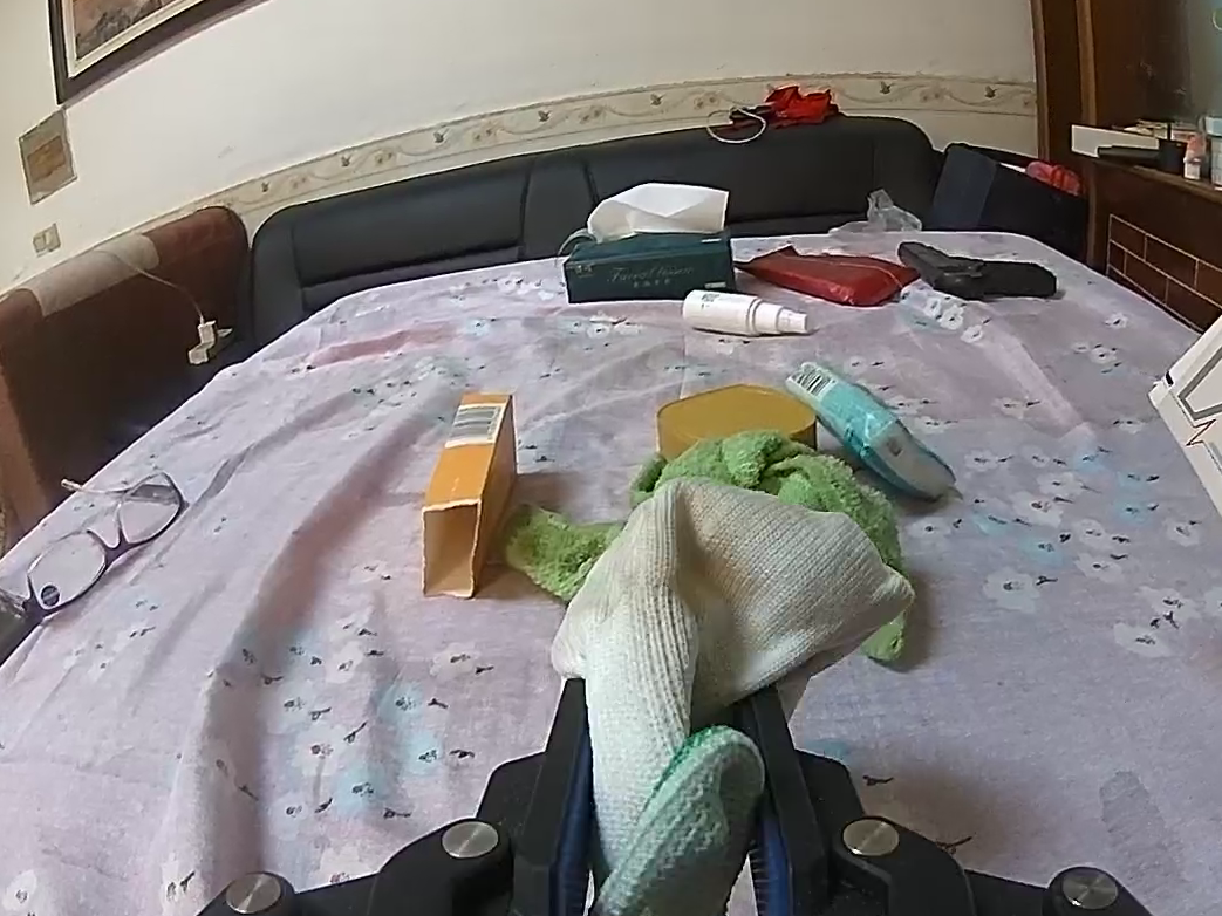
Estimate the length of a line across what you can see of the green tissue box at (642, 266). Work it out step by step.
Actual span ≈ 14.4 cm
Edges: (563, 270), (732, 263)
Span in pixels = sqrt((732 - 563)^2 + (270 - 263)^2) = 169 px
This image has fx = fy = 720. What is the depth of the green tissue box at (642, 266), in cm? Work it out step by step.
Distance = focal length * actual span / span in pixels = 720 * 14.4 / 169 = 61.3 cm
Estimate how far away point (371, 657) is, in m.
0.249
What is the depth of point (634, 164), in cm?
155.7
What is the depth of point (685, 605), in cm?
10.7
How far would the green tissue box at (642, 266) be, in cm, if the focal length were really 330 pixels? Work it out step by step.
Distance = focal length * actual span / span in pixels = 330 * 14.4 / 169 = 28.1 cm
